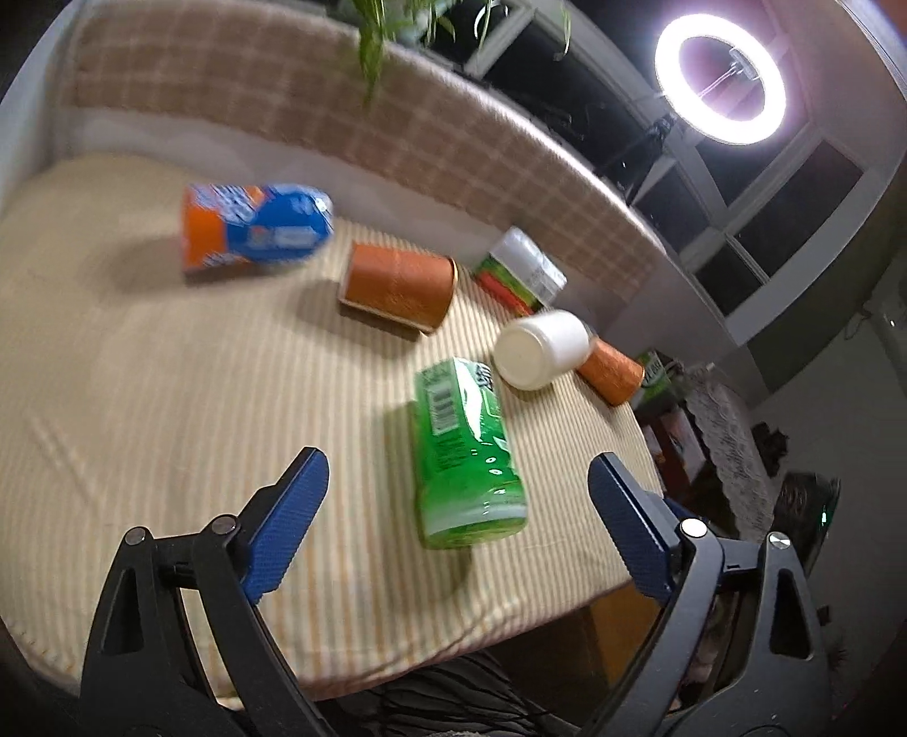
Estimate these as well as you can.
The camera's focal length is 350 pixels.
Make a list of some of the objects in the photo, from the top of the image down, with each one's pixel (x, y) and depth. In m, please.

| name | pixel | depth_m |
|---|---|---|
| blue and orange bottle | [223, 224] | 0.192 |
| brown cylindrical container | [415, 289] | 0.273 |
| white plastic container | [529, 352] | 0.330 |
| brown cylindrical container | [616, 377] | 0.436 |
| green bottle | [470, 492] | 0.187 |

